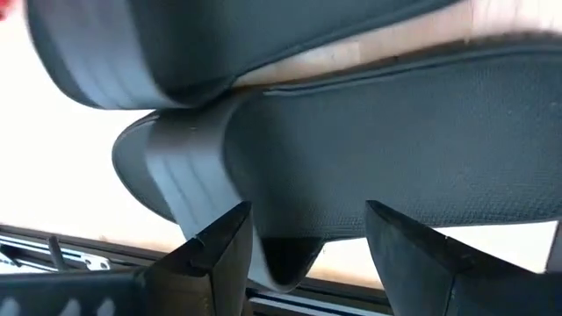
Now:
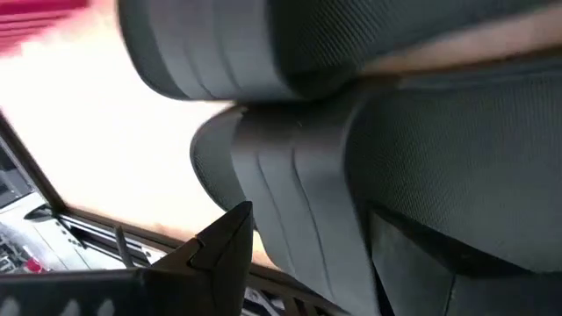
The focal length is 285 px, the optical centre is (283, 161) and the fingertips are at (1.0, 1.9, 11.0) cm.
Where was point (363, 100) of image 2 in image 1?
[235, 106]
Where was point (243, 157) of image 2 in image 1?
[155, 161]
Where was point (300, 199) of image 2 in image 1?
[206, 198]
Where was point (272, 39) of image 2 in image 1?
[146, 60]
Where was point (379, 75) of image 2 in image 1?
[251, 85]
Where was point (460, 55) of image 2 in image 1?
[316, 68]
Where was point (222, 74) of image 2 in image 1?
[118, 88]
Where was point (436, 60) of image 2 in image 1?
[297, 72]
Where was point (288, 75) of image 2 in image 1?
[167, 89]
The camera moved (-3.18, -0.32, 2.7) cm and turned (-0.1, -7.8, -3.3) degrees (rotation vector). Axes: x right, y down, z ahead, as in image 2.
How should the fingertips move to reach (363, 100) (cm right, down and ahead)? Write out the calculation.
In image 1: (235, 106)
Lens distortion: small
Corrected for the turn = (235, 106) rotated by (0.1, 7.8, 3.3) degrees = (277, 105)
Parallax in x = 277 - 363 = -86 px
Pixels from centre = 277 - 283 = -6 px
Depth = (focal length × move right - pixels from centre × move ahead) / parallax = (285 × (-3.18) - (-6) × 2.7) / (-86) = (-906.3 - (-16.2)) / (-86) = -890.1 / (-86) = 10.3 cm
Right of the camera = (x - centre x) × depth / focal length = (363 - 283) × 10.3 / 285 = 2.9 cm
Down from the camera = (y - centre y) × depth / focal length = (100 - 161) × 10.3 / 285 = -2.2 cm
Offset = (right, down, depth) - fingertips = (2.9, -2.2, 10.3) - (1.0, 1.9, 11.0) = (1.9, -4.1, -0.7) cm
Between the fingers? no
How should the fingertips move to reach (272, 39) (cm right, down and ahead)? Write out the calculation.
In image 1: (146, 60)
Lens distortion: small
Corrected for the turn = (146, 60) rotated by (0.1, 7.8, 3.3) degrees = (197, 58)
Parallax in x = 197 - 272 = -75 px
Pixels from centre = 197 - 283 = -86 px
Depth = (focal length × move right - pixels from centre × move ahead) / parallax = (285 × (-3.18) - (-86) × 2.7) / (-75) = (-906.3 - (-232.2)) / (-75) = -674.1 / (-75) = 9.0 cm
Right of the camera = (x - centre x) × depth / focal length = (272 - 283) × 9.0 / 285 = -0.3 cm
Down from the camera = (y - centre y) × depth / focal length = (39 - 161) × 9.0 / 285 = -3.9 cm
Offset = (right, down, depth) - fingertips = (-0.3, -3.9, 9.0) - (1.0, 1.9, 11.0) = (-1.3, -5.8, -2.0) cm
Between the fingers? no
